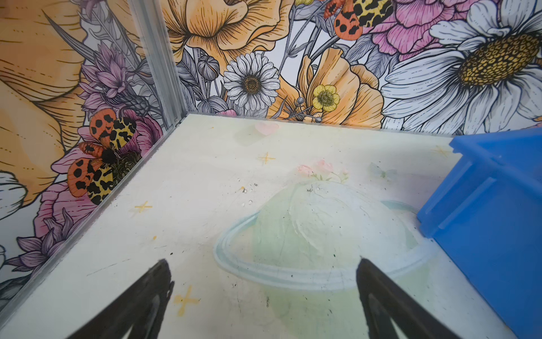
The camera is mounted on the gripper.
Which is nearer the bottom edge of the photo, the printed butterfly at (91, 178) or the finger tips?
The finger tips are closer to the bottom edge than the printed butterfly at (91, 178).
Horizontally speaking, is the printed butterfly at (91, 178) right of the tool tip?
No
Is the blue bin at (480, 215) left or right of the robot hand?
Looks like right.
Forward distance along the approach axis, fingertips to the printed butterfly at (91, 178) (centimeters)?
19.8 centimeters more.
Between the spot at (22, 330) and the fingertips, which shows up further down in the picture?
In the picture, the spot at (22, 330) appears further down.
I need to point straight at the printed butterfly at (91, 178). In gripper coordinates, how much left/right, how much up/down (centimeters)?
It's 26.8 centimeters left and 6.5 centimeters down in the gripper's frame.
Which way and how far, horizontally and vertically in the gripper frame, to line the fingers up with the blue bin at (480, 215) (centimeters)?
The sideways and vertical offset from the gripper's axis to the blue bin at (480, 215) is 20.3 centimeters right and 3.3 centimeters down.
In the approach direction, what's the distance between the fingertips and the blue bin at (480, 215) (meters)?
Around 0.074 meters forward.
